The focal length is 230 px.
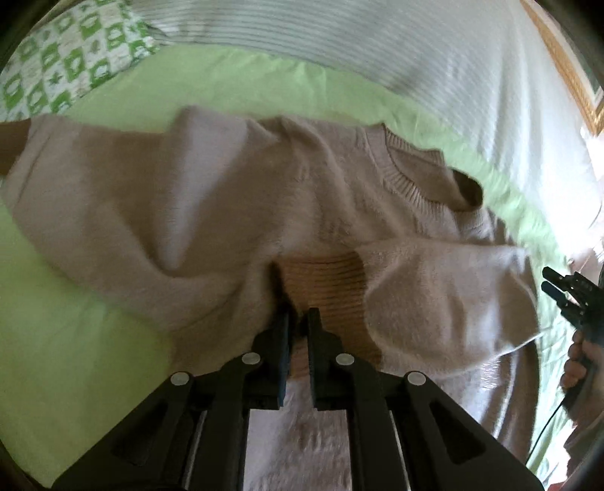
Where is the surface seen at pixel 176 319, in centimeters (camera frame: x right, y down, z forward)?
(-7.5, 4.1, 12.5)

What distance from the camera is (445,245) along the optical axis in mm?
196

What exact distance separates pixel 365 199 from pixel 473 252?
14.9 cm

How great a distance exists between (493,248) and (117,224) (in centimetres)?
39.3

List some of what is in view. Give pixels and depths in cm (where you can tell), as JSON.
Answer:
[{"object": "white striped blanket", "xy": [378, 57]}, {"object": "pale pink knitted sweater", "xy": [234, 212], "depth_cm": 15.1}, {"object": "light green bedsheet", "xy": [76, 340]}]

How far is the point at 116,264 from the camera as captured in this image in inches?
4.54

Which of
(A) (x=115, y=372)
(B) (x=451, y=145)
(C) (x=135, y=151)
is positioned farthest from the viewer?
(B) (x=451, y=145)

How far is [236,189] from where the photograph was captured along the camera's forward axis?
0.509 ft

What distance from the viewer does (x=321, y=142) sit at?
7.09 inches

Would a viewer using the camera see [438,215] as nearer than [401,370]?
No

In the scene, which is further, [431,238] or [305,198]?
[431,238]

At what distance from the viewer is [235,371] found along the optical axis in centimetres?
6.9

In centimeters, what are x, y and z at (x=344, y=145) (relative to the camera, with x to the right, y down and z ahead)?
(4.2, -10.0, 19.5)

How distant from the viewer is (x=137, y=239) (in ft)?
0.427

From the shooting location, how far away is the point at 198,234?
142mm

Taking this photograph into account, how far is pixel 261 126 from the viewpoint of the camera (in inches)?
7.02

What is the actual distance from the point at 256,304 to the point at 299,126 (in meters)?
0.151

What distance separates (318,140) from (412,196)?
0.107 m
